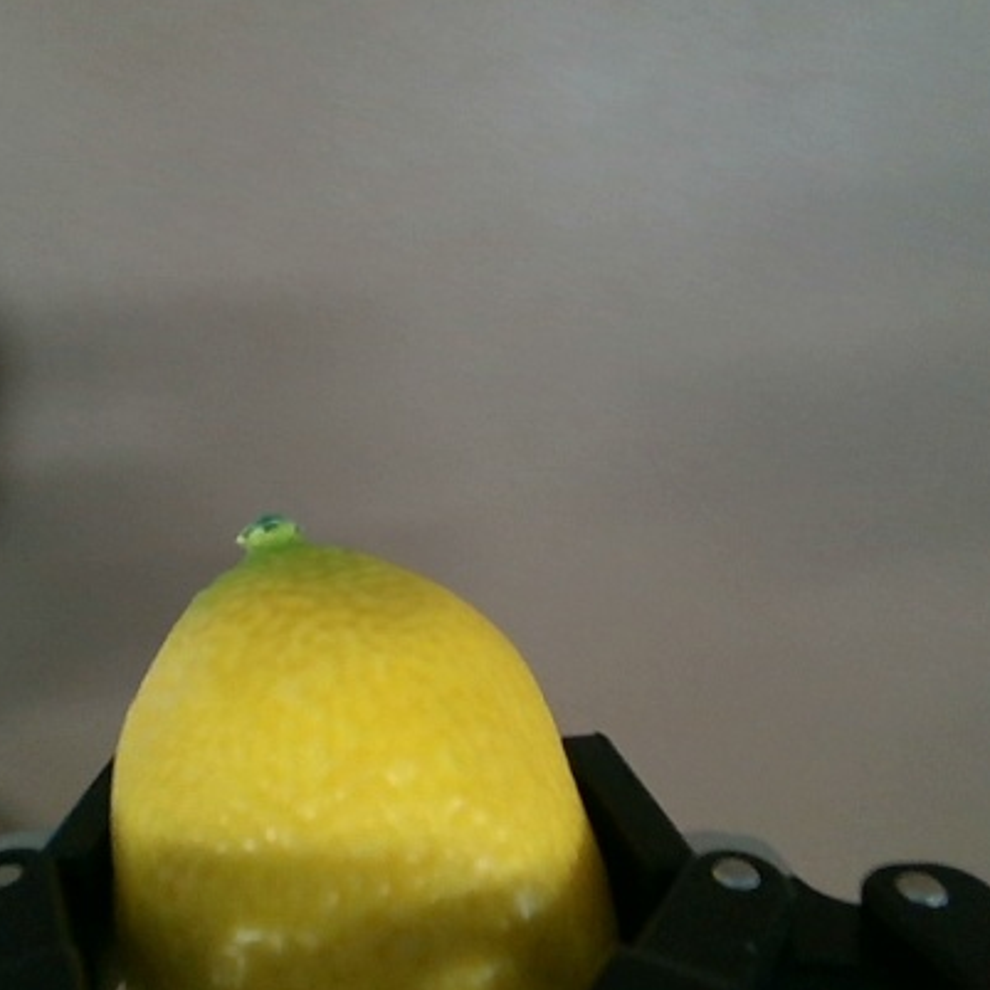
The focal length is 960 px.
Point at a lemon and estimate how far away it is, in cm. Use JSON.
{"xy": [349, 818], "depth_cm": 10.1}
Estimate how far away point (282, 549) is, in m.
0.14
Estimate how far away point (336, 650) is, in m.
0.12
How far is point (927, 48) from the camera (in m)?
0.32
